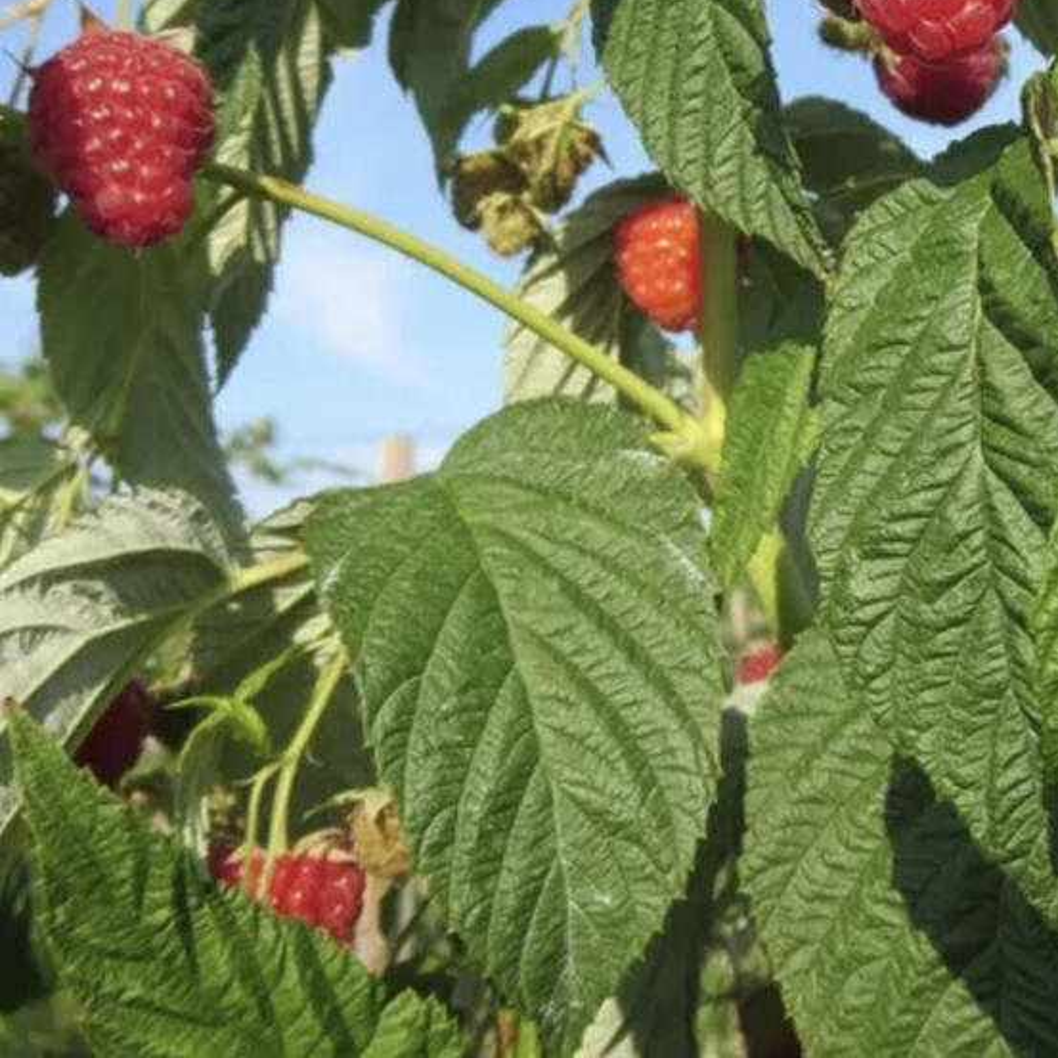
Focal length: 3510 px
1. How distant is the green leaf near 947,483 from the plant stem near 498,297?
Approximately 4.2 inches.
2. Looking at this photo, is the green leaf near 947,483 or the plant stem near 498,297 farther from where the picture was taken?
The plant stem.
